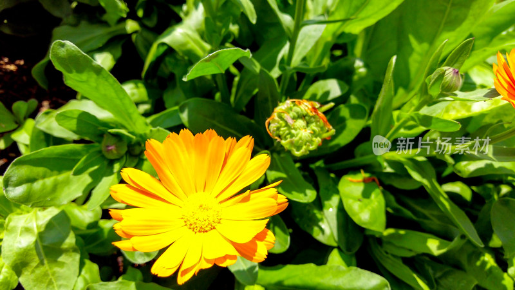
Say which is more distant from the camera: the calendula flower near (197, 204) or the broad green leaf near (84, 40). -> the broad green leaf
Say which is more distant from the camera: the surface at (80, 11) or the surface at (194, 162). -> the surface at (80, 11)
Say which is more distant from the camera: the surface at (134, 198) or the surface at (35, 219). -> the surface at (35, 219)
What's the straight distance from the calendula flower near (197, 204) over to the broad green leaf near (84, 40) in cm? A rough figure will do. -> 10 cm
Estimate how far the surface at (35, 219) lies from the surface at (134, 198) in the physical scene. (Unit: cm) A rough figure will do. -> 6 cm
